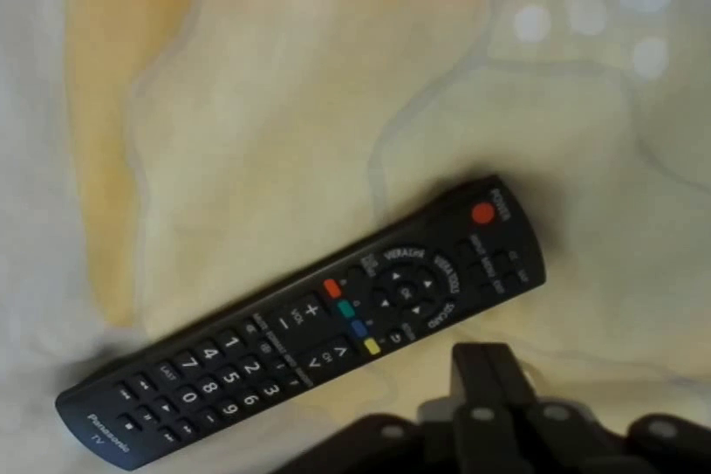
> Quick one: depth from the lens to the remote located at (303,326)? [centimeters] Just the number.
25
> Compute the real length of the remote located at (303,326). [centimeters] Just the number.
21
